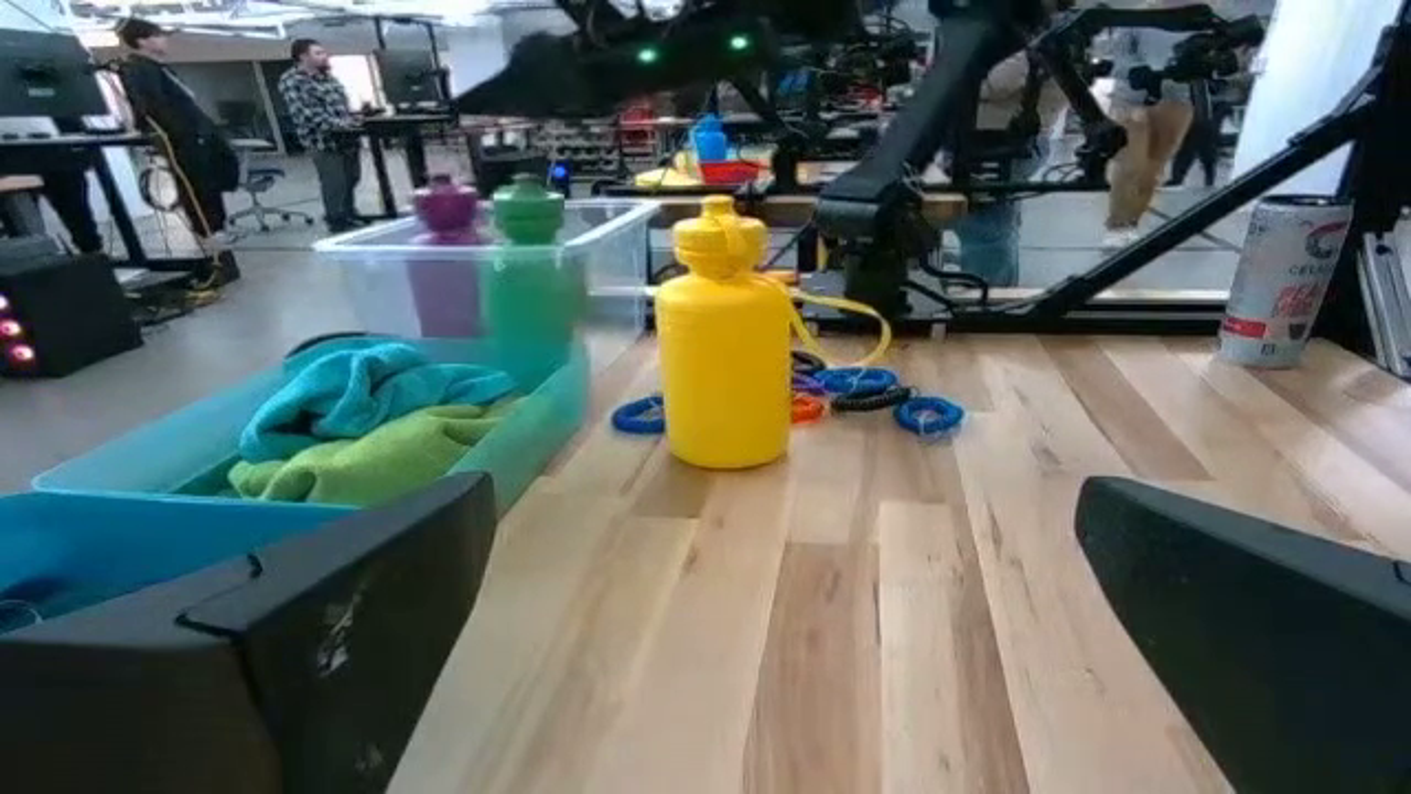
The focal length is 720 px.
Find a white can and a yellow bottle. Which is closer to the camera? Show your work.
White can: at (1301, 223), depth ≈ 60.1 cm
Yellow bottle: at (722, 307), depth ≈ 44.5 cm
Compare the depths: 44.5 < 60.1
Closer: yellow bottle
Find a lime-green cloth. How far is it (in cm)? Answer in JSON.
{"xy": [369, 470], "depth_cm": 39.8}
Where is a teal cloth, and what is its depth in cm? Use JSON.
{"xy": [360, 387], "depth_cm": 44.9}
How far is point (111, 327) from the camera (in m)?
2.928
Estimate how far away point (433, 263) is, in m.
0.591
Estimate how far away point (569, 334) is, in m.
0.595
